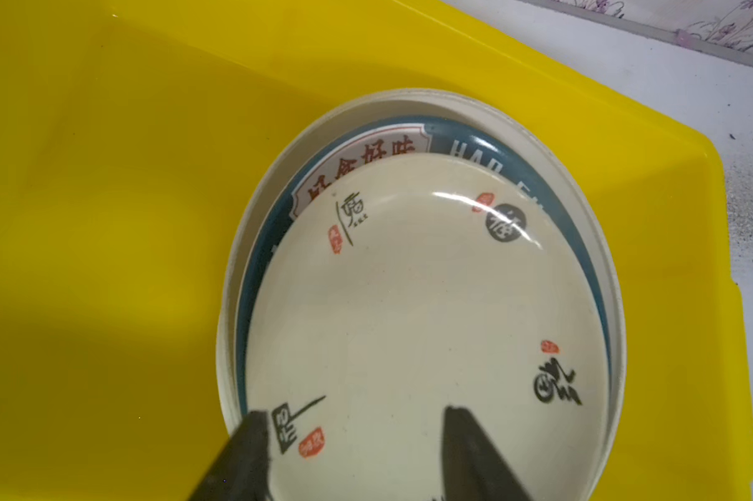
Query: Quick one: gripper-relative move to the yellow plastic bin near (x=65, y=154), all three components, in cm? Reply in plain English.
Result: 14.5 centimeters left, 1.0 centimeters up and 13.7 centimeters forward to reach the yellow plastic bin.
